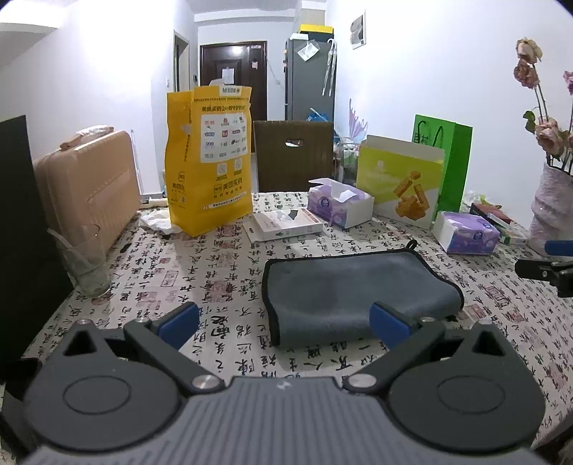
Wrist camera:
[request] How far is the grey towel located at [354, 290] from where the picture was taken in m? Leave out the unit.
[reply] 0.390
[request] ok so the yellow bag located at [207, 160] and the green bag located at [451, 157], which one is further away from the camera in this shot
[reply] green bag
[request] Are the camera and the yellow-green box located at [400, 182] less than 0.3 m apart? True or false?
[reply] false
[request] From the camera's point of view, which is nearer: the tan case located at [89, 190] or the flat box located at [283, 223]?
[reply] tan case
[request] Estimate the distance between the camera and the patterned tablecloth located at [200, 272]. In m, please. Leave out the unit.
[reply] 0.448
[request] How far is the yellow bag located at [207, 160] located from the grey towel located at [354, 290] in m? Leave out the unit.
[reply] 0.352
